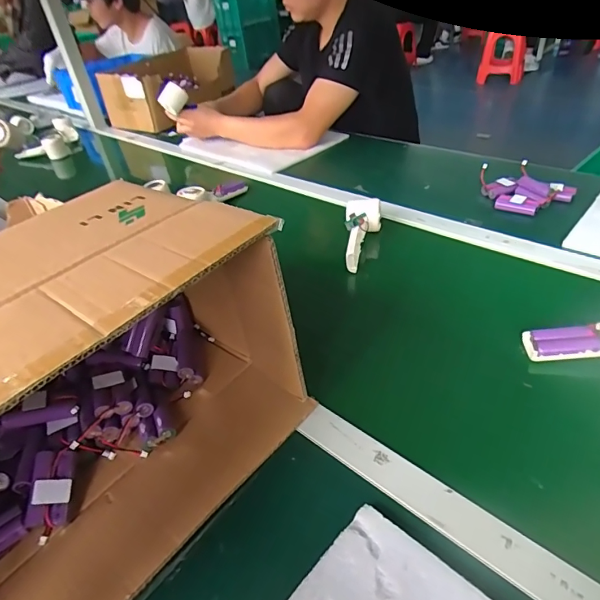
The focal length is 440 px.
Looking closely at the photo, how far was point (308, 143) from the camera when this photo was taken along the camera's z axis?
3.667 ft

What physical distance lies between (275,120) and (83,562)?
1.017m

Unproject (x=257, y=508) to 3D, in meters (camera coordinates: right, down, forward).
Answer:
(-0.040, 0.193, 0.411)

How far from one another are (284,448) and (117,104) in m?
1.340

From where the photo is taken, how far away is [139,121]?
1.388 metres

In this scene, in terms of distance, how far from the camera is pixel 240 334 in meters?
0.538

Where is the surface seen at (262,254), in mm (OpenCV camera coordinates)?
(-31, -38, 371)

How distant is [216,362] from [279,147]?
2.400 feet

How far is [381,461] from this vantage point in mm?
438

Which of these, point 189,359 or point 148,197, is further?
point 189,359

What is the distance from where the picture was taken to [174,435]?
0.469 meters

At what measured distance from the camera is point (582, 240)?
675mm

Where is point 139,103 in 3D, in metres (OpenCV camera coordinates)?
(-0.483, -0.590, 1.334)

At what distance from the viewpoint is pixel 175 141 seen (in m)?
1.346

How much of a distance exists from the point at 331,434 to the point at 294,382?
7.0 centimetres

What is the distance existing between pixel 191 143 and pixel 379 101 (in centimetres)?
54.0

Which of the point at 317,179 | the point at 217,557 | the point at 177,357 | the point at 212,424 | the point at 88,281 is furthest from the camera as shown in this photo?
the point at 317,179

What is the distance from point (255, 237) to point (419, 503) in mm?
277

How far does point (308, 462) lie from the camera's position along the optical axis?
446 millimetres

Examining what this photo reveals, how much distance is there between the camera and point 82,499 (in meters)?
0.426

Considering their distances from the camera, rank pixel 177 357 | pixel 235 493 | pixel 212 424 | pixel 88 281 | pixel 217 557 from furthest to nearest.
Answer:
pixel 177 357 → pixel 212 424 → pixel 235 493 → pixel 217 557 → pixel 88 281

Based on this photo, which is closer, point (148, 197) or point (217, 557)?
point (217, 557)

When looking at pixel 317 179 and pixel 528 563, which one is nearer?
pixel 528 563
